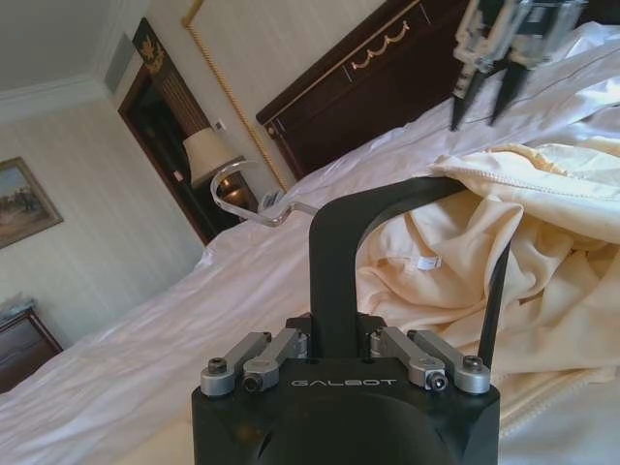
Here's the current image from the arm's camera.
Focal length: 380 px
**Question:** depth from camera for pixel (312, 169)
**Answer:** I'd say 246.5cm.

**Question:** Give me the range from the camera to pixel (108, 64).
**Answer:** The camera is 339.3cm from pixel (108, 64).

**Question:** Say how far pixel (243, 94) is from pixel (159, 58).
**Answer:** Approximately 88.4cm.

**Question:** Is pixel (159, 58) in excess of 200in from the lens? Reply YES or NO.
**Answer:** NO

